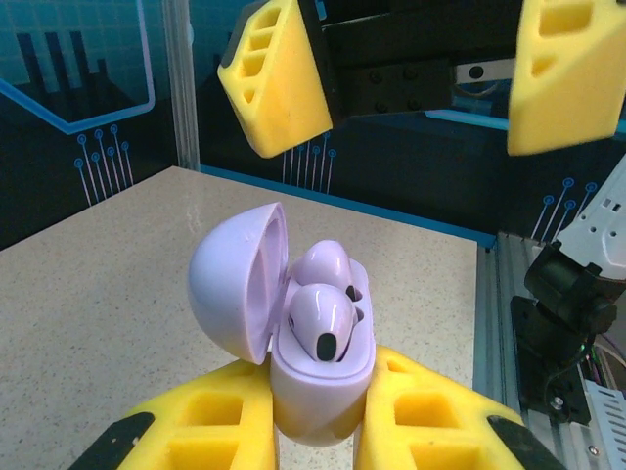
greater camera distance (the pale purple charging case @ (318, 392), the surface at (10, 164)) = The surface at (10, 164)
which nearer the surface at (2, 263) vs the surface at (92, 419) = The surface at (92, 419)
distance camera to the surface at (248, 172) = 92.0 cm
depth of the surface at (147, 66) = 77.2 cm
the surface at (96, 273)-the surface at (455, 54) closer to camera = The surface at (455, 54)
